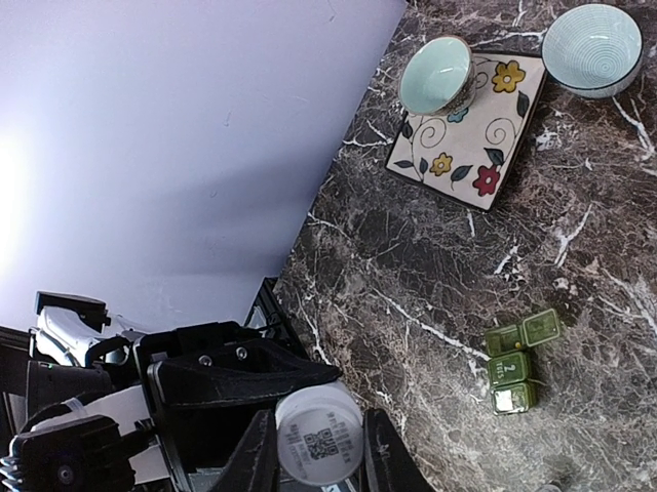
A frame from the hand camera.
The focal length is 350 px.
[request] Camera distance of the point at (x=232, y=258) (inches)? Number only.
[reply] 29.4
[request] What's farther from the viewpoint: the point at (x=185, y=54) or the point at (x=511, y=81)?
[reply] point at (x=185, y=54)
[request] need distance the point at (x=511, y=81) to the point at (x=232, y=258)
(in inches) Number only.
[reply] 24.4
